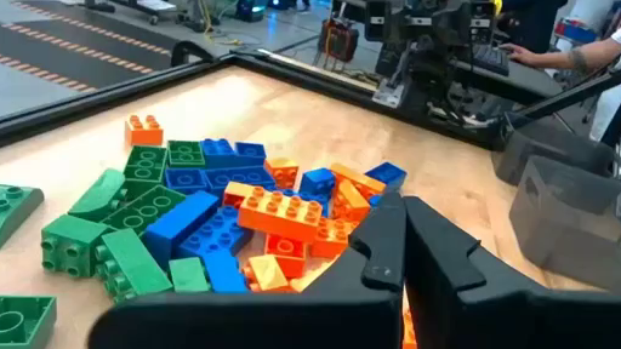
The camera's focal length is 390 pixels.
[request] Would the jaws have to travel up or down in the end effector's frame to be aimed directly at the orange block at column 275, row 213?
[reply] Down
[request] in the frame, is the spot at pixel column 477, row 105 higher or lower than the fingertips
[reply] Higher
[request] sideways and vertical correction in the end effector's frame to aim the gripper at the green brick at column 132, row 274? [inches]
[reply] 5.9 in to the left, then 3.8 in down
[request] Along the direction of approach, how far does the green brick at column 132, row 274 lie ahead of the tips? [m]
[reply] 0.098 m
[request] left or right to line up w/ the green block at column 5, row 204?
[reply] Left
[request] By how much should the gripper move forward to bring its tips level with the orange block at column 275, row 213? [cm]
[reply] 17.9 cm
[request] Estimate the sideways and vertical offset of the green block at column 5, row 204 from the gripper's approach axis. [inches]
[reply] 10.4 in to the left, then 3.0 in down
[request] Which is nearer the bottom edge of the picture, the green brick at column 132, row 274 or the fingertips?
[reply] The green brick at column 132, row 274
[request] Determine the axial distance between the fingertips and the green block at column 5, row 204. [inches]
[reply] 5.8 in
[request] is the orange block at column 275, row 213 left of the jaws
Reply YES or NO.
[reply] YES
